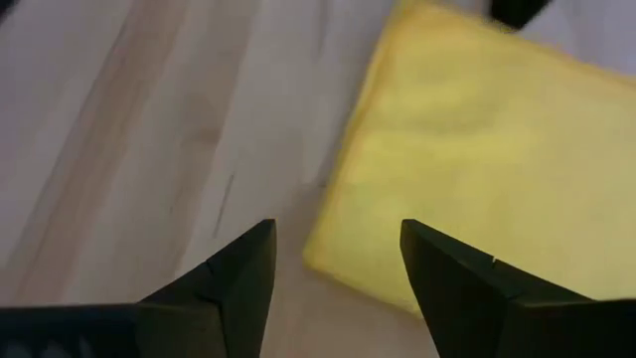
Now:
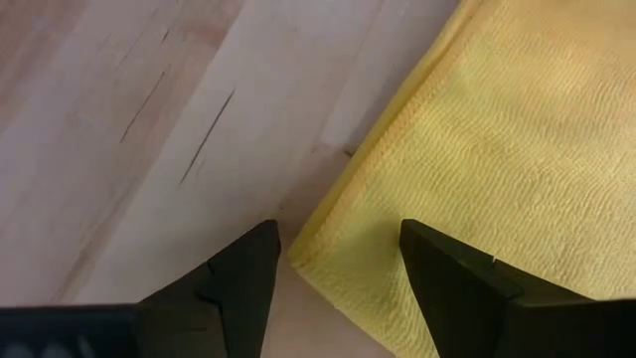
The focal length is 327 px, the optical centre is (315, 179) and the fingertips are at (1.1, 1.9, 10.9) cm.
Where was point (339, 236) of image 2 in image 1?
[335, 237]
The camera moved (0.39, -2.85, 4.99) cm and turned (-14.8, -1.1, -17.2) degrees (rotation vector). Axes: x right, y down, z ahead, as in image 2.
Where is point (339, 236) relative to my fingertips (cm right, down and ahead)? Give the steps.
Same point in image 1: (335, 237)
Lens distortion: small
Without the rotation = (335, 237) rotated by (14.8, 1.1, 17.2) degrees = (336, 157)
Disparity in y = 157 - 236 = -79 px
Pixels from centre = 157 - 179 = -22 px
Depth = (focal length * move down - pixels from centre * move ahead) / disparity = (327 * (-2.85) - (-22) * 4.99) / (-79) = (-931.95 - (-109.78)) / (-79) = -822.17 / (-79) = 10.4 cm
Right of the camera = (x - centre x) * depth / focal length = (339 - 315) * 10.4 / 327 = 0.8 cm
Down from the camera = (y - centre y) * depth / focal length = (236 - 179) * 10.4 / 327 = 1.8 cm
From the fingertips = (right, down, depth) - fingertips = (0.8, 1.8, 10.4) - (1.1, 1.9, 10.9) = (-0.3, -0.1, -0.5) cm
Between the fingers? yes
